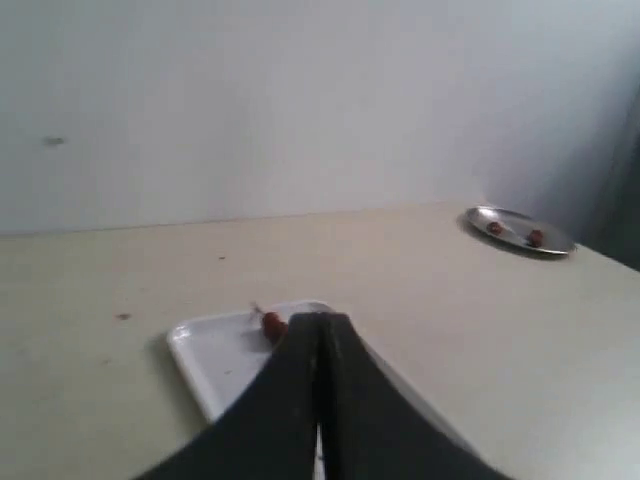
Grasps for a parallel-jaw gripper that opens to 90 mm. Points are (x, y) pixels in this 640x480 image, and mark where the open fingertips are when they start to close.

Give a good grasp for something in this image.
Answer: [[250, 329], [288, 332]]

